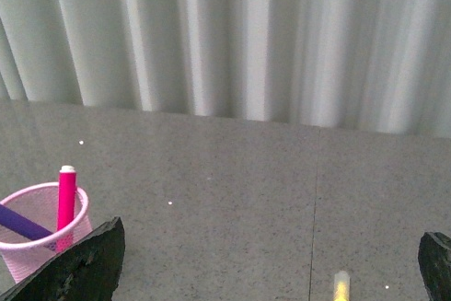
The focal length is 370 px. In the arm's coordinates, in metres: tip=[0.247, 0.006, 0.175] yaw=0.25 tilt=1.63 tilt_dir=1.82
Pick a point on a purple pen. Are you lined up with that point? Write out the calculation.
Purple pen: pixel (8, 217)
Spot straight below the gripper: below the image
Offset right in the image ≈ -0.213 m
Offset up in the image ≈ 0.173 m
Image right, in the arm's axes = (cos(yaw), sin(yaw)) = (cos(0.25), sin(0.25)) = (0.969, 0.247)
Image up, in the arm's axes = (-sin(yaw), cos(yaw)) = (-0.247, 0.969)
Move = offset right × image right + offset up × image up = -0.213 × (0.969, 0.247) + 0.173 × (-0.247, 0.969) = (-0.249, 0.115) m
New position = tip + move = (0.247, 0.006) + (-0.249, 0.115) = (-0.002, 0.121) m
Length of the move = √((-0.249)² + 0.115²) = 0.274 m
Lined up (within 0.02 m)? 0.274 ≥ 0.02, so no
